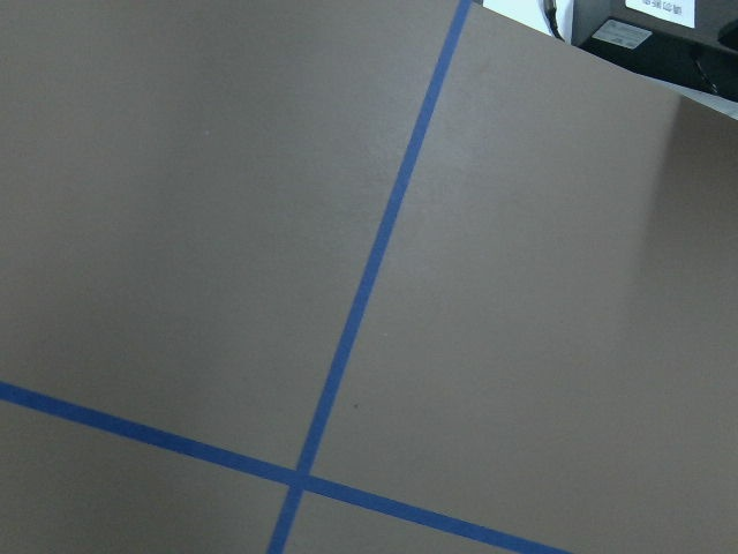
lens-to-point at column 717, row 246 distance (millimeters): 456
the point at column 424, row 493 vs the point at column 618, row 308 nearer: point at column 424, row 493
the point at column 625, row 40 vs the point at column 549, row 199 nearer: point at column 549, row 199
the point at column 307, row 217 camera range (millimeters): 387
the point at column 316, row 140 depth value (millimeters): 399
